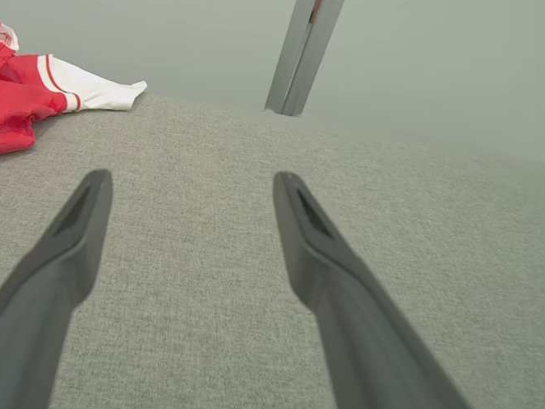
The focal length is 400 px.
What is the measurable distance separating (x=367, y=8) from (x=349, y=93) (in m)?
0.153

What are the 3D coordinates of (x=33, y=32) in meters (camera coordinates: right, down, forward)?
(-0.419, -0.306, 0.615)

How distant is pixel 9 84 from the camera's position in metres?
0.283

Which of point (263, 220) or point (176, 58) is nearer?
point (263, 220)

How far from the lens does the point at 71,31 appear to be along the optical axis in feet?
2.056

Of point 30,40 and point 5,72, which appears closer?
point 5,72

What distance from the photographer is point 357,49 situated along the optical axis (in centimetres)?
73.4

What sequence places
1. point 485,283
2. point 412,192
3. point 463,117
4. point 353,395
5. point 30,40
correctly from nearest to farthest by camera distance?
point 353,395 → point 485,283 → point 412,192 → point 30,40 → point 463,117

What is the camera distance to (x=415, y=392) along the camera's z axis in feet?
0.209

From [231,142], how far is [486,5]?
1.923 ft

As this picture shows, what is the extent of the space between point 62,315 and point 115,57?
2.324 feet

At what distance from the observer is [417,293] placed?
0.288 metres

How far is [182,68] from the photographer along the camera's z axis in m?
0.703

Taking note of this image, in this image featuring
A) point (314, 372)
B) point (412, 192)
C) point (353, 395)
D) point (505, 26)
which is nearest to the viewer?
point (353, 395)

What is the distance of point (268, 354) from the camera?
0.221 m

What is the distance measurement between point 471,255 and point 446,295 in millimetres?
57

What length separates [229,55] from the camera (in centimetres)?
70.1

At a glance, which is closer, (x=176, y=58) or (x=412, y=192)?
(x=412, y=192)

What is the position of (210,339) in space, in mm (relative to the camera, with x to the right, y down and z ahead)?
(-32, 70, 216)

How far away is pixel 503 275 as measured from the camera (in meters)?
0.332

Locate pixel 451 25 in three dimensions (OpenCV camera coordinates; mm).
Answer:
(303, -308, 729)

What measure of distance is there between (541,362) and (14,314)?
0.994 feet

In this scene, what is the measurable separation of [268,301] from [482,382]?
0.122 m
